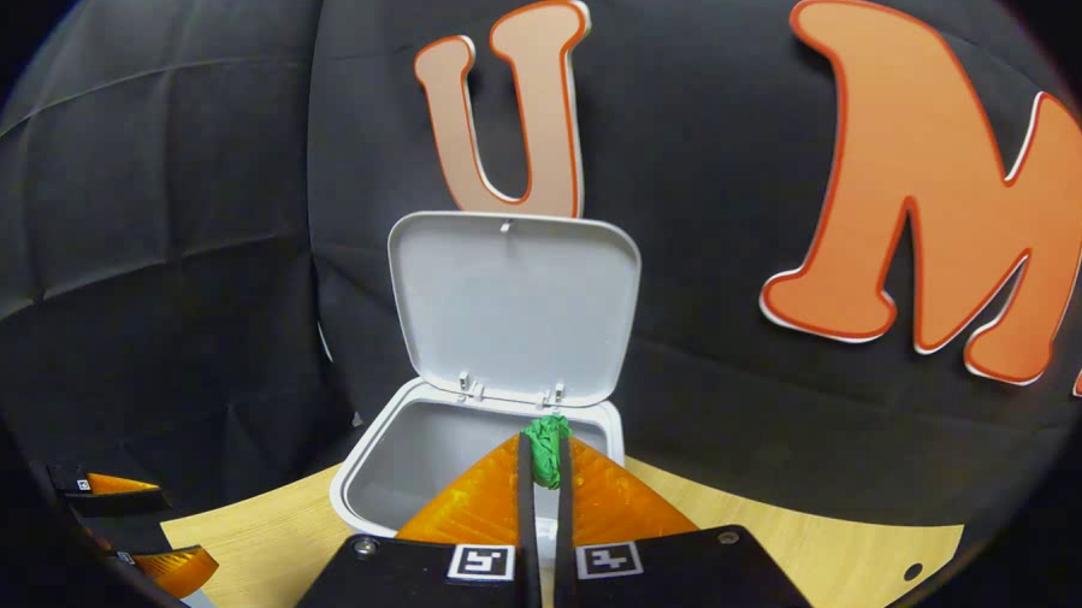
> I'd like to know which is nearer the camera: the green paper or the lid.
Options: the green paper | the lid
the green paper
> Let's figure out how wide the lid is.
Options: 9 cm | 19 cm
19 cm
